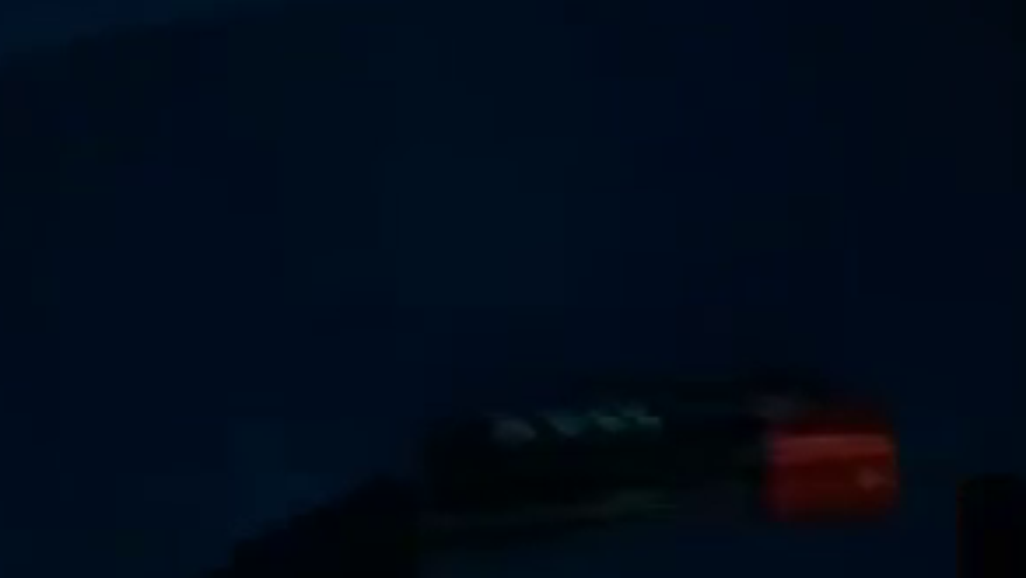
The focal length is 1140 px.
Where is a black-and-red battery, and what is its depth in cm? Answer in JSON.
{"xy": [621, 457], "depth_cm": 13.2}
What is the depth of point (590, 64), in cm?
12.5
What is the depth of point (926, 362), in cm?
14.2
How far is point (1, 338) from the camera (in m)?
0.121
